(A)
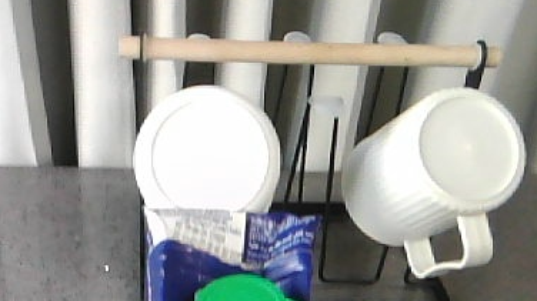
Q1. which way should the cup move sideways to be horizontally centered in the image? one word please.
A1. left

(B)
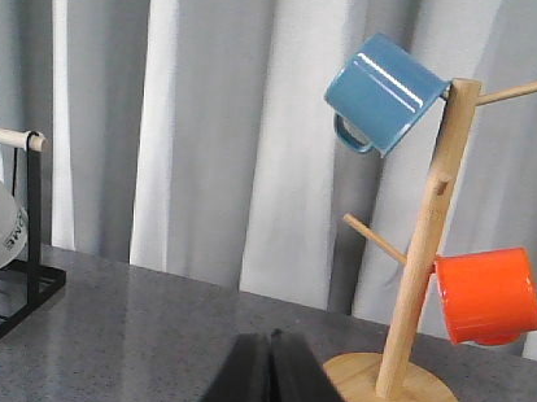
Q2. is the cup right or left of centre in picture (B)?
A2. right

